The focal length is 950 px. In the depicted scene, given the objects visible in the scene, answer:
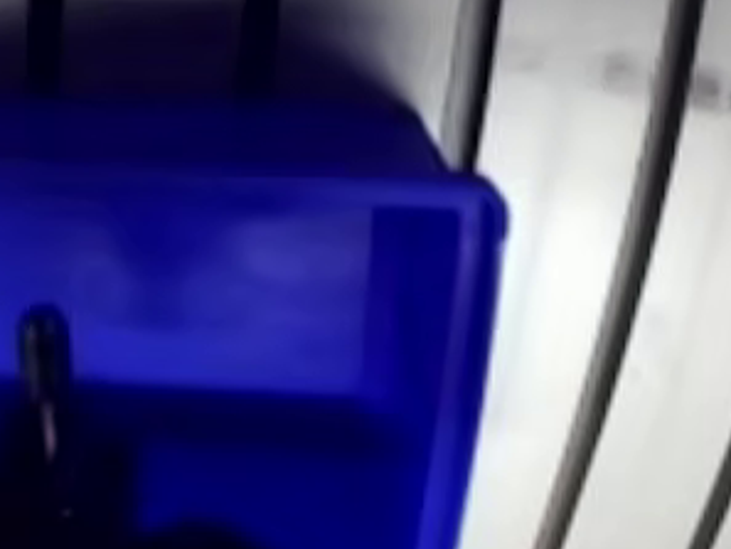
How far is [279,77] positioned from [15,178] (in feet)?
0.262

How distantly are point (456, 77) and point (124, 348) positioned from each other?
0.107 meters

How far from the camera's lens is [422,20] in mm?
211

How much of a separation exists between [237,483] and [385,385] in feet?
0.147

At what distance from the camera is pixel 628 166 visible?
0.224 metres

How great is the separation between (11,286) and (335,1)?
107 mm

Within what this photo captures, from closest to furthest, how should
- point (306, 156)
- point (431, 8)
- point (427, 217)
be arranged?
point (306, 156) < point (427, 217) < point (431, 8)

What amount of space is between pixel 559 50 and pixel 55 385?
0.443 feet

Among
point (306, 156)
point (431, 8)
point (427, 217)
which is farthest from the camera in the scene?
point (431, 8)

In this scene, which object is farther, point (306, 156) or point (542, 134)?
point (542, 134)

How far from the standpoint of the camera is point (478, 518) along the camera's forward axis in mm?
258

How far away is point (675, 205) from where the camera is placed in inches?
9.02

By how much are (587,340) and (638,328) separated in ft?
0.049

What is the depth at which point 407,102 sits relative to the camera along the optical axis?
21.7cm

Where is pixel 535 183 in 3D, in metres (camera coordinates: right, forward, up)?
(0.041, 0.225, 0.022)

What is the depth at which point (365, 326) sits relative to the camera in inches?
9.32

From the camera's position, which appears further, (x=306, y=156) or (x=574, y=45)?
(x=574, y=45)

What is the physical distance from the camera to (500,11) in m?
0.211

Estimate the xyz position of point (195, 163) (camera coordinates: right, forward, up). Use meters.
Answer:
(-0.028, 0.154, 0.018)

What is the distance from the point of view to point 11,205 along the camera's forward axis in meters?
0.220

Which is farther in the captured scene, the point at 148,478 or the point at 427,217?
the point at 148,478

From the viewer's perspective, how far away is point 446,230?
0.552 ft

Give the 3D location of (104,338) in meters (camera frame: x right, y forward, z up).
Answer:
(-0.066, 0.234, -0.016)
